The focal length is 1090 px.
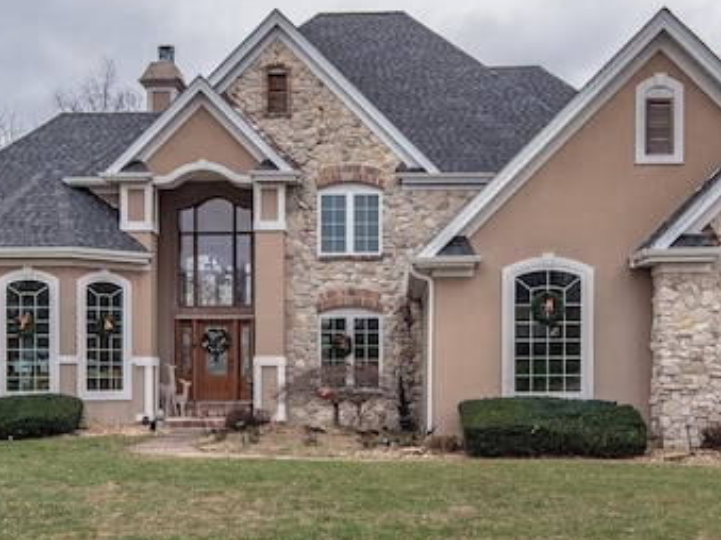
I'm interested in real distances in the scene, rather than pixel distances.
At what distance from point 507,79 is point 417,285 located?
767 centimetres

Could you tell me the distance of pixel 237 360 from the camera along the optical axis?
79.3 feet

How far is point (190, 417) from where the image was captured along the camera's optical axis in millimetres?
22441

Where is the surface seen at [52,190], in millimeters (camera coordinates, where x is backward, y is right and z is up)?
(-22826, -6469, 1675)

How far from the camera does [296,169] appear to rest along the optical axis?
23.1 meters

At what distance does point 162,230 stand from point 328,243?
3748 millimetres

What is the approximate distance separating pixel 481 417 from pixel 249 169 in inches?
348

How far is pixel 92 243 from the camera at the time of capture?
21625mm

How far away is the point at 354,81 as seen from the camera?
81.1 ft

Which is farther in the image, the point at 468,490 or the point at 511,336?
the point at 511,336

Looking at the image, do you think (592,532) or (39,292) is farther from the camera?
(39,292)

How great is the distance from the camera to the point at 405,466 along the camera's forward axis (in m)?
14.5

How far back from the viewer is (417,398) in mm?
22383

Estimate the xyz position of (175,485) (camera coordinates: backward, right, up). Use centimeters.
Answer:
(-1251, -210, -244)

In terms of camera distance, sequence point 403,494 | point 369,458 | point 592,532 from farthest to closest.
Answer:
1. point 369,458
2. point 403,494
3. point 592,532

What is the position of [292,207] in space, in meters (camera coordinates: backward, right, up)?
(-23.23, -1.45, 1.34)

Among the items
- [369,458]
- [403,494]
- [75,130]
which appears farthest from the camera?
[75,130]

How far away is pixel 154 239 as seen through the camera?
23.0 meters

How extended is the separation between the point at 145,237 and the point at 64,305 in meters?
2.29

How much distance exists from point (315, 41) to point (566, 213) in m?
10.1

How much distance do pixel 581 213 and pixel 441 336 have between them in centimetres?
309

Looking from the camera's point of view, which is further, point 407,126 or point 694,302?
point 407,126

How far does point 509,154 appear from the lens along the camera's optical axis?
23.3 m
